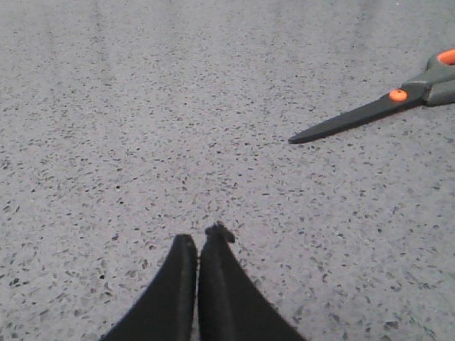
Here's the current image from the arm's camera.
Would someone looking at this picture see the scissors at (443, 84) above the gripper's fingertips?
Yes.
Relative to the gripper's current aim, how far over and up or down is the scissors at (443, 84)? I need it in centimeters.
Move the gripper 15 cm to the right and 1 cm up.
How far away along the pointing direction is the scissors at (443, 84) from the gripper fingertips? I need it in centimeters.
I'd say 16 cm.
